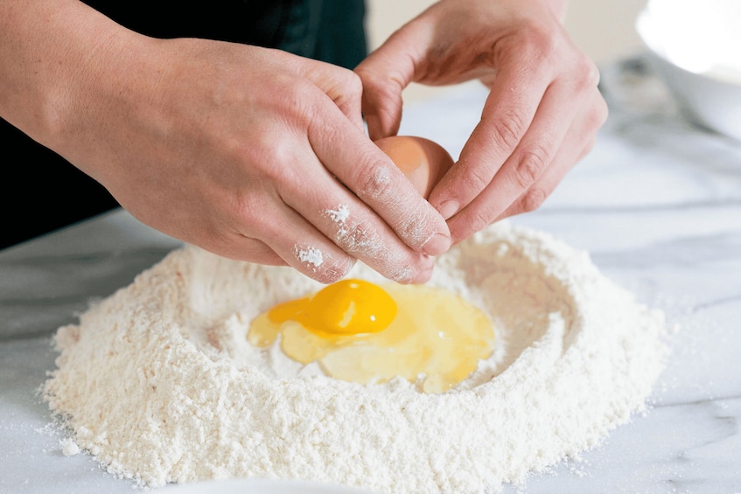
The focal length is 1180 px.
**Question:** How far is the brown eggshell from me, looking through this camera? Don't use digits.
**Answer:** Twenty inches.

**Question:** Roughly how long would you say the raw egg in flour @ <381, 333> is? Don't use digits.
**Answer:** Four inches.

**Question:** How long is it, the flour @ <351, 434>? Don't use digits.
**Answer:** Ten inches.

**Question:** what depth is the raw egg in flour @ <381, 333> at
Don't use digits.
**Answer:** Twenty-one inches.

